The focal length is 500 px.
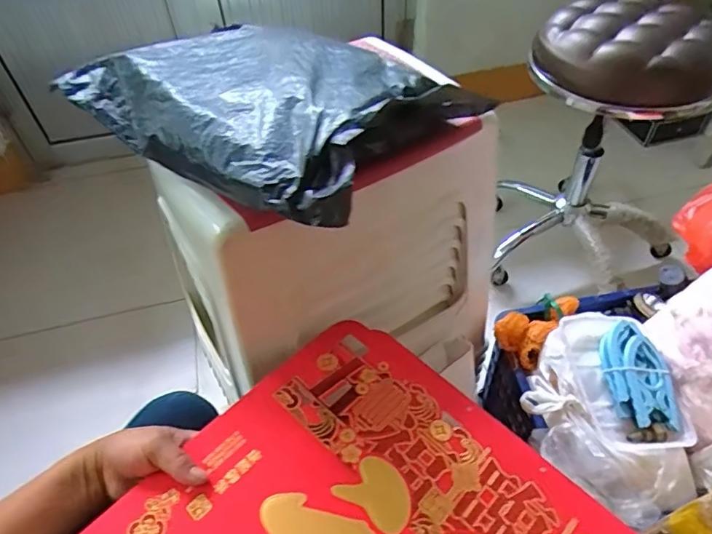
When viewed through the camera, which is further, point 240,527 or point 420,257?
point 420,257

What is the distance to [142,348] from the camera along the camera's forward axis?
1207mm

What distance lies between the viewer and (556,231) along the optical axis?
45.52 inches

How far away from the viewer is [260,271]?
482 millimetres

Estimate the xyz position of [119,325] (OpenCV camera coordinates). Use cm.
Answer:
(-57.5, 14.2, 121.9)

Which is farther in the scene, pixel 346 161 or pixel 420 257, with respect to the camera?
pixel 420 257

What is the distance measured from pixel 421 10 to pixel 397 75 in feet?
3.84

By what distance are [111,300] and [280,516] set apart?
3.248 feet

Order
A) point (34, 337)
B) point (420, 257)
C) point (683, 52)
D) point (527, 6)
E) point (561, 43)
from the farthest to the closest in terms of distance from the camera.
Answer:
point (527, 6) > point (34, 337) > point (561, 43) > point (683, 52) > point (420, 257)

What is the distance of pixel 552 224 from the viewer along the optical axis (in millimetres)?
1152

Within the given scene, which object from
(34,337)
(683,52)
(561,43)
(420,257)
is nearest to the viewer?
(420,257)

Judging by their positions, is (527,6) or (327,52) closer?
(327,52)

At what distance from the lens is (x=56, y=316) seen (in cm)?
121.5

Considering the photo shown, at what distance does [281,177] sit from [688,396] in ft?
2.08

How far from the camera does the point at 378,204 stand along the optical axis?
1.623 feet

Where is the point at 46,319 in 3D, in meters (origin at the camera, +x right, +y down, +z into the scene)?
(-0.745, 0.127, 1.211)

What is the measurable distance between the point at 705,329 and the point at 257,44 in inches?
25.16

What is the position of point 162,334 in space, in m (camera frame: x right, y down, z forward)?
(-0.462, 0.161, 1.198)

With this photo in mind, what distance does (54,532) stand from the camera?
411 mm

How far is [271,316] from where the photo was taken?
0.53 m

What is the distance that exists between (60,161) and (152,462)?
1.47 metres

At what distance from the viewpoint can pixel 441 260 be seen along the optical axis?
62.0 centimetres

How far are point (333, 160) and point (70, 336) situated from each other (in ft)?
3.56
